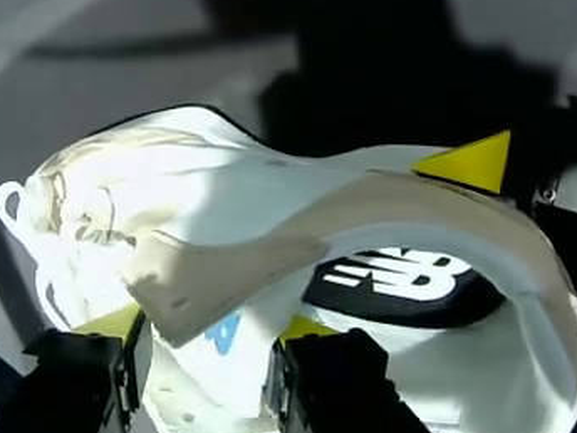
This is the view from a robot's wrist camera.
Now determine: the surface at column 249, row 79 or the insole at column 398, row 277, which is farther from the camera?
The surface at column 249, row 79 is further away.

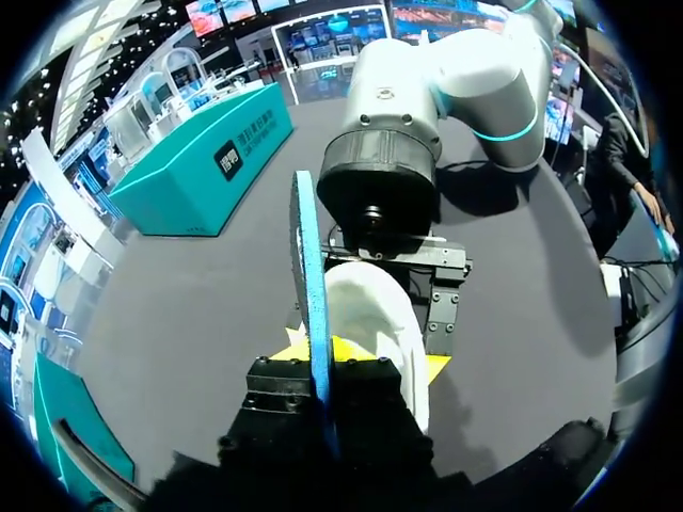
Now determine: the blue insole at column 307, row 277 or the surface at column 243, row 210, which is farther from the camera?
The surface at column 243, row 210 is further away.

